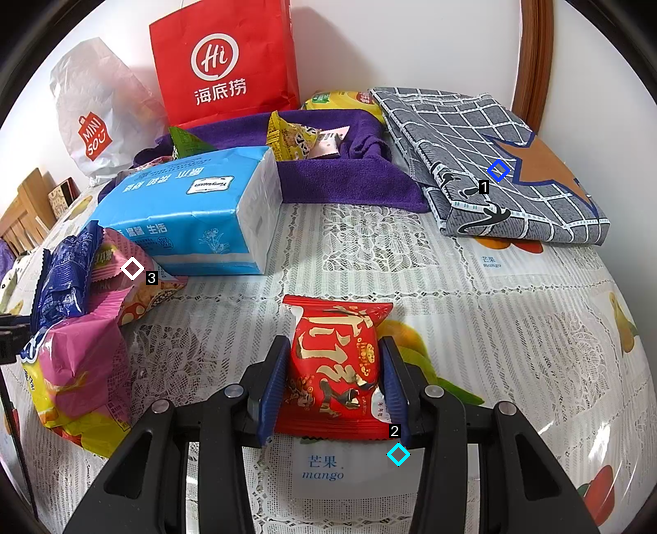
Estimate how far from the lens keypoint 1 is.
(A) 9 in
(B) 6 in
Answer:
A
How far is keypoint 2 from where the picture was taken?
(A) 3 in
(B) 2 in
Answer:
A
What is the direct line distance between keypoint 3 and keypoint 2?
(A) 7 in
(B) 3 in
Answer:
A
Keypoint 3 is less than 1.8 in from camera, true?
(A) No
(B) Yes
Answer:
A
